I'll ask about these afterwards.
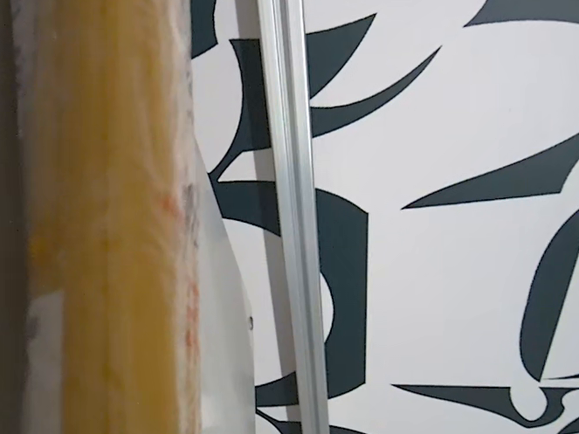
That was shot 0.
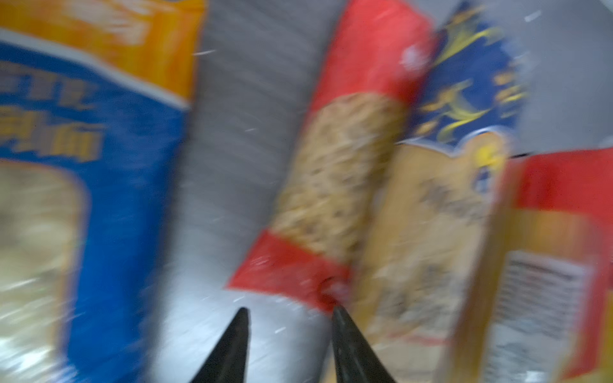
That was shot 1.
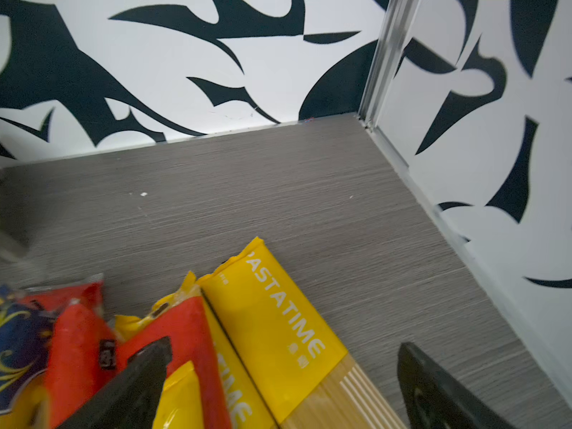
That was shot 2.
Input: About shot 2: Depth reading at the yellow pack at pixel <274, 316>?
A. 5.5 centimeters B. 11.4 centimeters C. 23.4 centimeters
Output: C. 23.4 centimeters
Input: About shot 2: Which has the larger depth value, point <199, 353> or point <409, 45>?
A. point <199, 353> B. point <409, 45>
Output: B. point <409, 45>
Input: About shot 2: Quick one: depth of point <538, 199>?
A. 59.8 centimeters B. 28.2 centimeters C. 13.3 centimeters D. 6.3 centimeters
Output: B. 28.2 centimeters
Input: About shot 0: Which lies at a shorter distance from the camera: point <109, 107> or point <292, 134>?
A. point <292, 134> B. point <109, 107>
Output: B. point <109, 107>
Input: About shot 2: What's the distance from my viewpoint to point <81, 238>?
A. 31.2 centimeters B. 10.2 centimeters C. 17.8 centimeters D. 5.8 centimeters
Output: A. 31.2 centimeters
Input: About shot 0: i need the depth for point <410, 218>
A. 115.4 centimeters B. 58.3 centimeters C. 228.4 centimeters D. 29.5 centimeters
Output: B. 58.3 centimeters
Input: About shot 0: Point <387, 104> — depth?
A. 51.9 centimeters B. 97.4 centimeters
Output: A. 51.9 centimeters
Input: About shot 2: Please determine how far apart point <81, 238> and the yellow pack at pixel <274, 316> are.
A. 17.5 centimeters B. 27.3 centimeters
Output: B. 27.3 centimeters
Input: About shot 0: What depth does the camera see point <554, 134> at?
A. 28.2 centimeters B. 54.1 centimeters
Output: B. 54.1 centimeters
